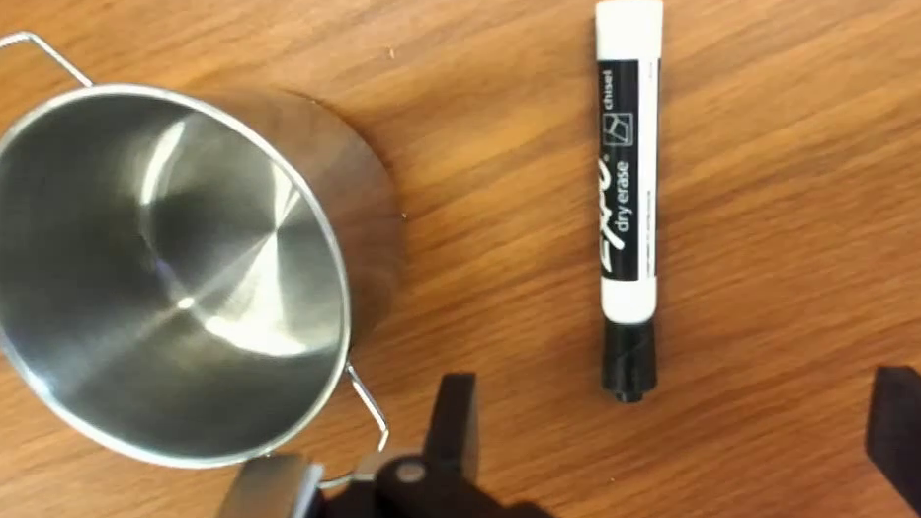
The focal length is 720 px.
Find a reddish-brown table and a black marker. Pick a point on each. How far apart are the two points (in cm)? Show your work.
Reddish-brown table: pixel (808, 204), depth ≈ 23.3 cm
Black marker: pixel (628, 174), depth ≈ 22.1 cm
Gap in the image plane ≈ 6.0 cm
Depth gap = 23.3 − 22.1 = 1.2 cm
Total distance = √(gap in the image plane² + depth gap²) = √(6.0² + 1.2²) = 6.1 cm
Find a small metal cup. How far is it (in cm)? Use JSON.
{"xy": [167, 282], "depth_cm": 24.7}
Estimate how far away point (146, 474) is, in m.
0.283
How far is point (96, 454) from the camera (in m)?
0.281
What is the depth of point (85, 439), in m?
0.280
